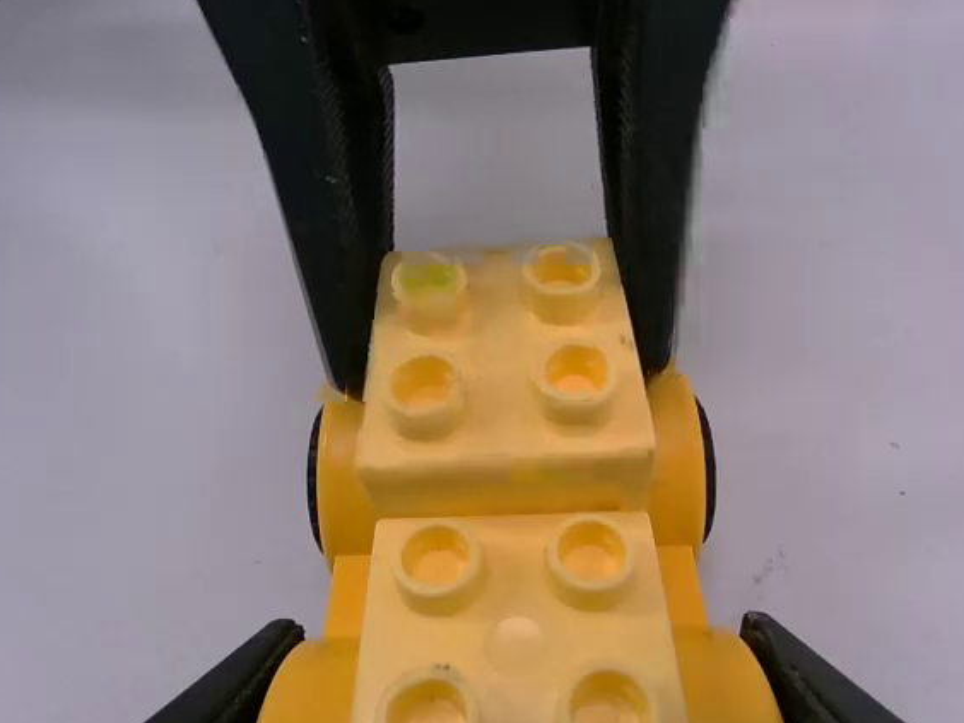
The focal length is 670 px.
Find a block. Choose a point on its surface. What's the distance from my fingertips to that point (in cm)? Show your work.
Where the fingertips would meet: pixel (518, 655), depth ≈ 9.5 cm
Block: pixel (520, 684), depth ≈ 6.5 cm
Forward = object depth − fingertip depth = 6.5 − 9.5 = -3.0 cm
Right of the fingertips ≈ 0.0 cm
Down from the fingertips ≈ -0.8 cm
Distance = √(forward² + right² + down²) = √((-3.0)² + 0.0² + (-0.8)²) = 3.1 cm
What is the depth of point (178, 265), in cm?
17.7
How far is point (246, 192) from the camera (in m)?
0.20
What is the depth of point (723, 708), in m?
0.07
